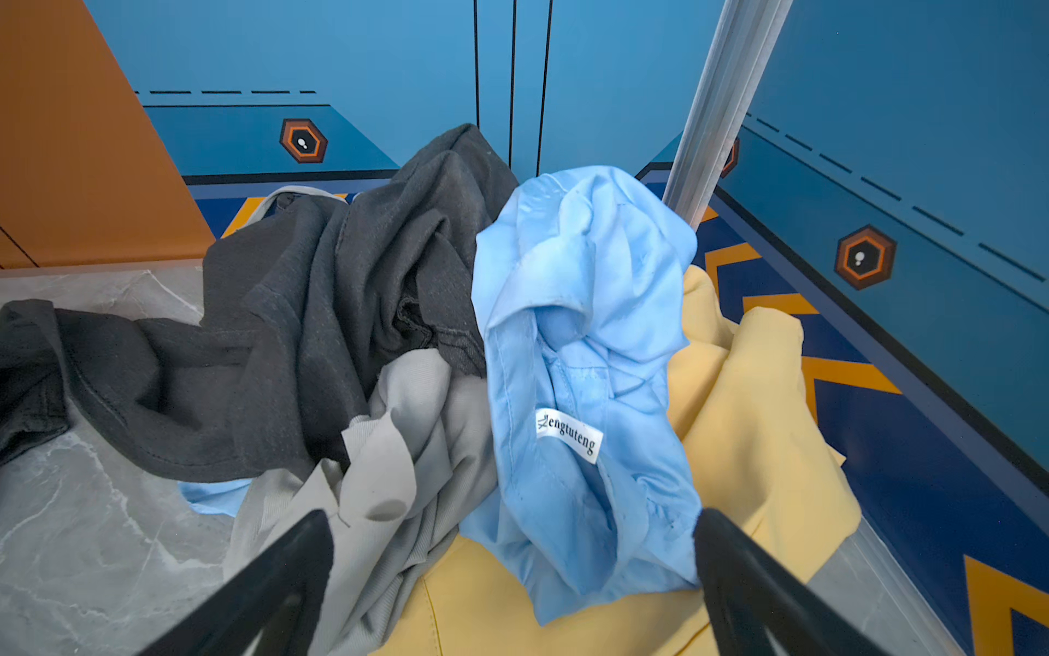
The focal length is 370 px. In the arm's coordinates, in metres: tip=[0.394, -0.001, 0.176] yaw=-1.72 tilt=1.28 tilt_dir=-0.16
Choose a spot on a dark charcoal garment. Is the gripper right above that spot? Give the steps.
Dark charcoal garment: pixel (283, 341)
Where the gripper would land: (500, 630)
Offset right in the picture ~ -0.100 m
Offset up in the picture ~ 0.081 m
Picture right, in the arm's axes = (cos(yaw), sin(yaw)) = (cos(-1.72), sin(-1.72)) = (-0.149, -0.989)
Picture up, in the arm's axes = (-sin(yaw), cos(yaw)) = (0.989, -0.149)
Move = offset right * picture right + offset up * picture up = -0.100 * (-0.149, -0.989) + 0.081 * (0.989, -0.149) = (0.095, 0.087) m
New position = tip + move = (0.394, -0.001) + (0.095, 0.087) = (0.489, 0.086) m
Distance to move = sqrt(0.095**2 + 0.087**2) = 0.129 m
Lined up (within 0.02 m)? 0.129 >= 0.02, so no
